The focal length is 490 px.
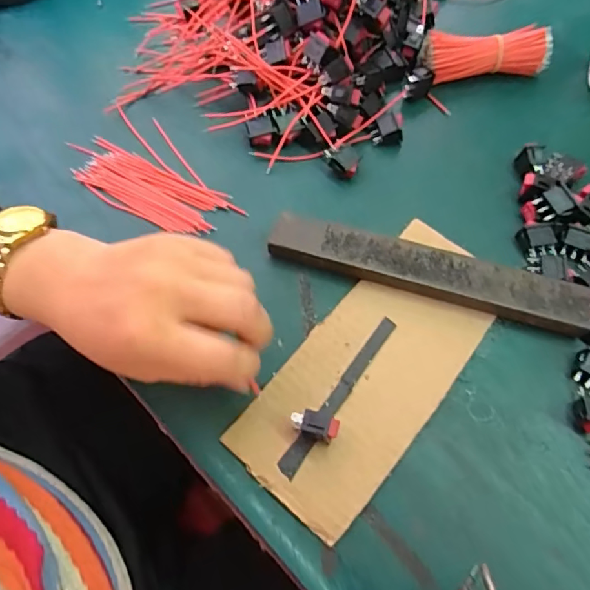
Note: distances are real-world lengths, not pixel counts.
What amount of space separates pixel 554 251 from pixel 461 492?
0.170m

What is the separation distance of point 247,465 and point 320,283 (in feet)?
0.405

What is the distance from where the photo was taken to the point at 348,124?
13.90 inches

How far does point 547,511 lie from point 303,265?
198mm

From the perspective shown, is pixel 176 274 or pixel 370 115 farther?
pixel 370 115

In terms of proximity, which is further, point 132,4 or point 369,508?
point 132,4

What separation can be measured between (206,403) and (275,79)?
0.237 m

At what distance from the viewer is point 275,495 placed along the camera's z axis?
262mm

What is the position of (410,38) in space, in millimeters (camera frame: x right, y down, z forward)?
(93, -207, 393)

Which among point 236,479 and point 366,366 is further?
point 366,366

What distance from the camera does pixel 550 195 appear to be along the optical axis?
12.78 inches

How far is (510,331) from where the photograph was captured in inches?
12.16

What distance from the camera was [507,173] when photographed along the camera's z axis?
362 millimetres

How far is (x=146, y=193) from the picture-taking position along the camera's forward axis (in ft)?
1.148

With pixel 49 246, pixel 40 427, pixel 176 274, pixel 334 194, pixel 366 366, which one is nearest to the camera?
pixel 176 274

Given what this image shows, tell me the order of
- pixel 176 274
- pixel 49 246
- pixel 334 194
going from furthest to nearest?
pixel 334 194
pixel 49 246
pixel 176 274

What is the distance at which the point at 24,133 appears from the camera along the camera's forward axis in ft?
1.241

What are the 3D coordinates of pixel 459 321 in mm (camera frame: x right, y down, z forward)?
(105, 17, 309)

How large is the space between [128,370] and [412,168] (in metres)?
0.250

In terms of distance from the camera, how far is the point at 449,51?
1.239 feet

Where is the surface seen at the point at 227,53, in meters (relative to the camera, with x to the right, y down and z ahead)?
(-0.052, -0.187, 0.377)

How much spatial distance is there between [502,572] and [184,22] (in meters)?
0.462

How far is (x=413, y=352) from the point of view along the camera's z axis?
30.0cm
